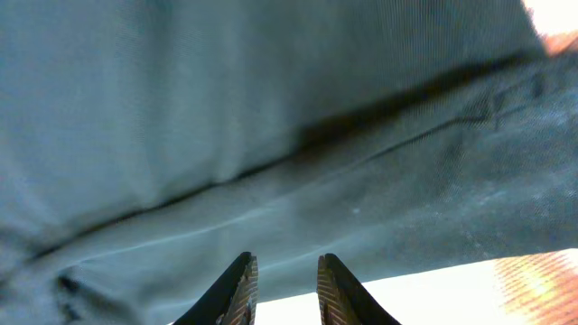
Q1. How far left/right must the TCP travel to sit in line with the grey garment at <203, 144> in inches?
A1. 2 in to the left.

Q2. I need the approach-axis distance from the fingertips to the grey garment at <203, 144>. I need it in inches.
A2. Roughly 3 in.

